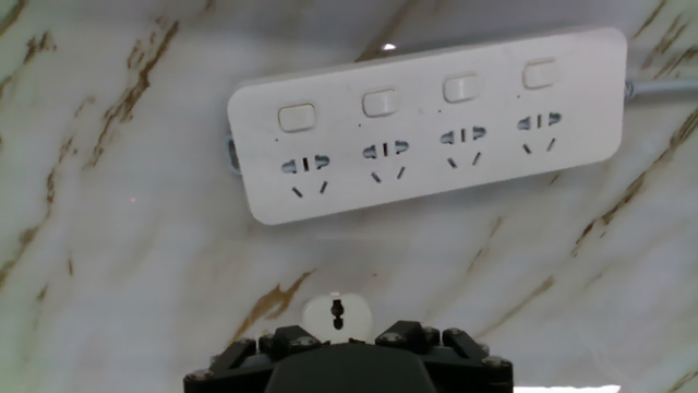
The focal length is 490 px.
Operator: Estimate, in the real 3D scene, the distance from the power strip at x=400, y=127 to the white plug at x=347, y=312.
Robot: 114mm.
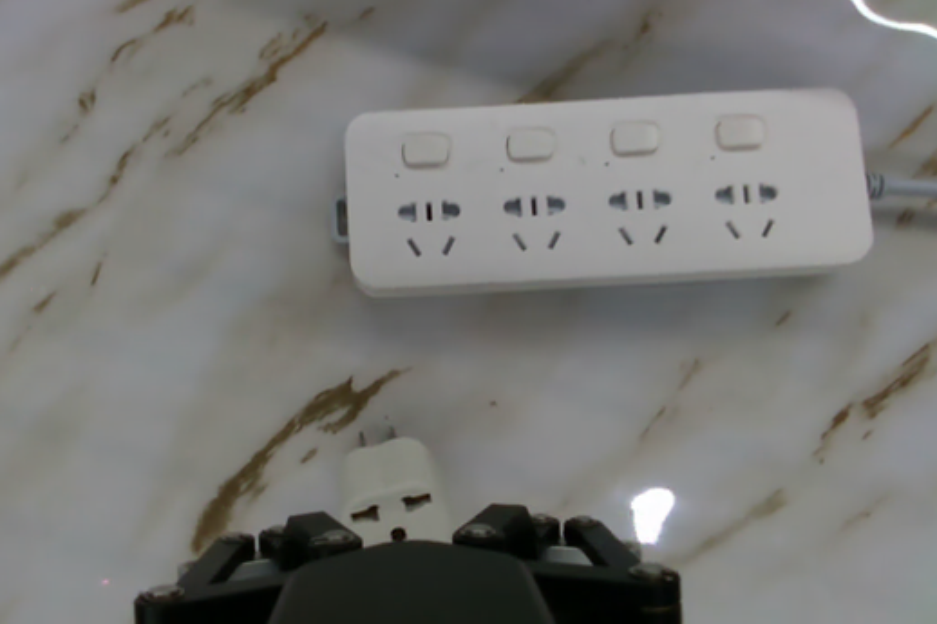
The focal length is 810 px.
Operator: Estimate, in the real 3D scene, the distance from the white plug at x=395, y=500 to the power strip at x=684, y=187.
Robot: 167mm.
